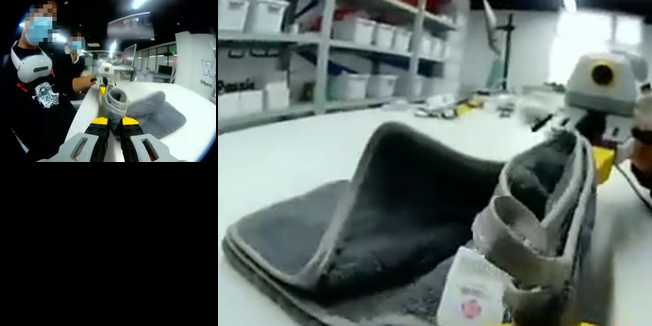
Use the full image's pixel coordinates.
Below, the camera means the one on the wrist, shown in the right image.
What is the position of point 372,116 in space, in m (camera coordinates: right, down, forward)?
(-0.260, -0.186, 1.261)

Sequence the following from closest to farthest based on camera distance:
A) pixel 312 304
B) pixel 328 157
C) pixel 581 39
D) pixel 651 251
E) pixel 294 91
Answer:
pixel 312 304, pixel 651 251, pixel 328 157, pixel 294 91, pixel 581 39

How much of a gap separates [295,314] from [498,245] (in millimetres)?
160

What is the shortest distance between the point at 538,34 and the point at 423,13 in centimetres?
279.0

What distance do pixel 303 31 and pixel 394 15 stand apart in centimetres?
127.0

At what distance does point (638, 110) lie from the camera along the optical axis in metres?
0.289

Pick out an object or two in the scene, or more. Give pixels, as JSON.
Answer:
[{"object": "grey towel", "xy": [378, 229]}, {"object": "small white label", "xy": [469, 298]}]

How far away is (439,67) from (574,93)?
468.7cm

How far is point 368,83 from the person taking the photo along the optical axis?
11.170ft

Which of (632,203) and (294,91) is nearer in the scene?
(632,203)

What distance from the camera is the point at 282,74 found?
98.04 inches

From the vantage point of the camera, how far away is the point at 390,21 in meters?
3.926

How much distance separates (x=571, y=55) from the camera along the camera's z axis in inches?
203.10

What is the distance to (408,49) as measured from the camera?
12.291 ft

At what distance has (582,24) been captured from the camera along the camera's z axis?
16.399 feet

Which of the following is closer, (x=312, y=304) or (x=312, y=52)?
(x=312, y=304)

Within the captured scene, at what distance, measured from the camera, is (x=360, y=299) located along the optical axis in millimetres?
179

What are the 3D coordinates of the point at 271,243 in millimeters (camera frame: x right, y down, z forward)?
(-143, 62, 235)
